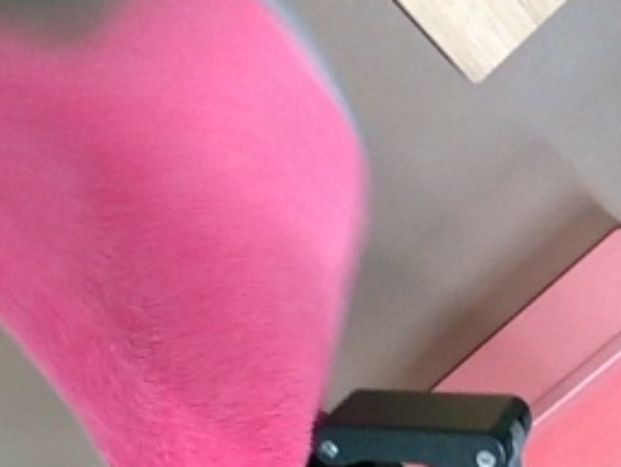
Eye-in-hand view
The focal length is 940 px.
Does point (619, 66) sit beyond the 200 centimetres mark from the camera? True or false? False
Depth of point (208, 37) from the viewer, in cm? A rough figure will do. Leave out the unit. 32
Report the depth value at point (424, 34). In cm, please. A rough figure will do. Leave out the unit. 61
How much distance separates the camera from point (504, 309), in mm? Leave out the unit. 868
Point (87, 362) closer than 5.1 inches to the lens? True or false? False
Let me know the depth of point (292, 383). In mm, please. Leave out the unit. 276
